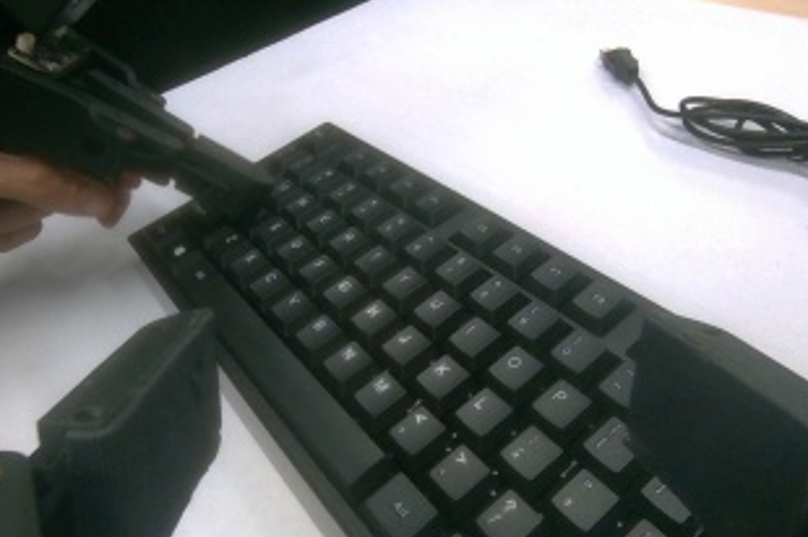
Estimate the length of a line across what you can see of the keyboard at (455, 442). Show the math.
Physical span ≈ 12.6 cm
Edge pixels: (342, 526), (648, 300)
Span in pixels = √((648 - 342)² + (526 - 300)²) = 380 px
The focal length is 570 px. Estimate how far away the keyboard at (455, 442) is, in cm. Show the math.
Distance = focal length × physical span / span in pixels = 570 × 12.6 / 380 = 18.9 cm
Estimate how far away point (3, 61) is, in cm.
20.4
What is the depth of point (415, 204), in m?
0.248
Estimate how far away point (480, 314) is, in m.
0.205
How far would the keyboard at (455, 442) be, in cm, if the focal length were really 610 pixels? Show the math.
Distance = focal length × physical span / span in pixels = 610 × 12.6 / 380 = 20.2 cm
